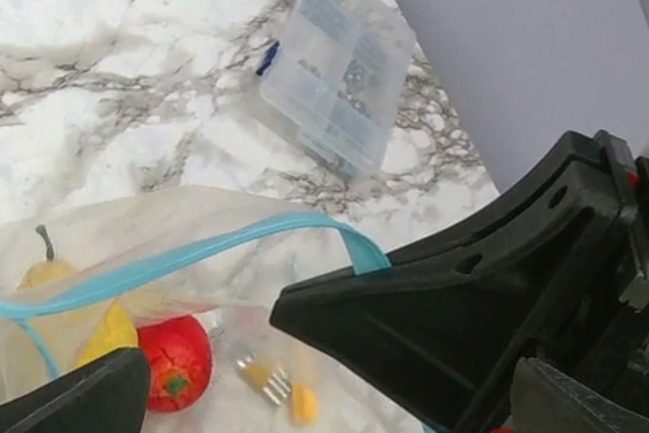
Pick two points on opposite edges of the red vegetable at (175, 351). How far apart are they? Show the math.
Physical size ≈ 6.0 cm
Endpoints: (171, 319), (184, 408)
Size in pixels = √((184 - 171)² + (408 - 319)²) = 90 px
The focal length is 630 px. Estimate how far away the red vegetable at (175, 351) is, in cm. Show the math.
Depth = focal length × physical size / size in pixels = 630 × 6.0 / 90 = 42.0 cm
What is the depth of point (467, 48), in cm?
75.7
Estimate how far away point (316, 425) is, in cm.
53.0
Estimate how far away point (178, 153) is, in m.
0.513
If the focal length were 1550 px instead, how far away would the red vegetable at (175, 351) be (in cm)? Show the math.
Depth = focal length × physical size / size in pixels = 1550 × 6.0 / 90 = 103.3 cm
